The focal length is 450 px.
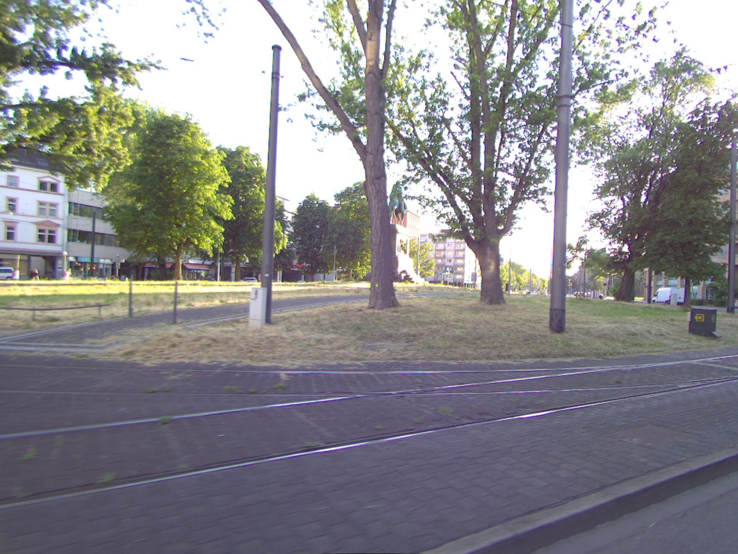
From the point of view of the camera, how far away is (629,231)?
1385 inches

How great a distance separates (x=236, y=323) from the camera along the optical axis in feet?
39.0

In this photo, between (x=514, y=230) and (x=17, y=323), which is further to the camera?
(x=514, y=230)

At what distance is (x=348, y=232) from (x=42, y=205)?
45.1 metres

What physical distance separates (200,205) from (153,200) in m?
3.69

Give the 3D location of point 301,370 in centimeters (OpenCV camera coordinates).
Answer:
(-119, 157, 799)

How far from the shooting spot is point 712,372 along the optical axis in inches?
383

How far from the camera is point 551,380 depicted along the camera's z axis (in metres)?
8.28

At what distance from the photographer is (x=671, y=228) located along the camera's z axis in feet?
109

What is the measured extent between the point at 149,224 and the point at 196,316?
27.7 m

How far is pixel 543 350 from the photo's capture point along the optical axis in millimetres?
10374

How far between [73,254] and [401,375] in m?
77.0

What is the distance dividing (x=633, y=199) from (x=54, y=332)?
1623 inches

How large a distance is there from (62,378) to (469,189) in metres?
17.9

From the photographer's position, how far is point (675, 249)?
32.4 meters

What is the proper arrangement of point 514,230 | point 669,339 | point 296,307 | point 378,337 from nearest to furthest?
point 378,337 < point 669,339 < point 296,307 < point 514,230

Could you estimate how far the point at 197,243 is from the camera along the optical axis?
46.9 metres

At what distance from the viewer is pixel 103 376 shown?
7.11m

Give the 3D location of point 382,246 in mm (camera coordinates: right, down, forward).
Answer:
(379, -854, 13207)

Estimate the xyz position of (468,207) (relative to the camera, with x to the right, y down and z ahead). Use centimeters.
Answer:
(434, -294, 1980)

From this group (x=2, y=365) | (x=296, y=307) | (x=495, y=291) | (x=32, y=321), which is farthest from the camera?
(x=495, y=291)

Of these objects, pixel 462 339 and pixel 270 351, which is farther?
pixel 462 339

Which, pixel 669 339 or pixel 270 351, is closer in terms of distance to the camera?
pixel 270 351
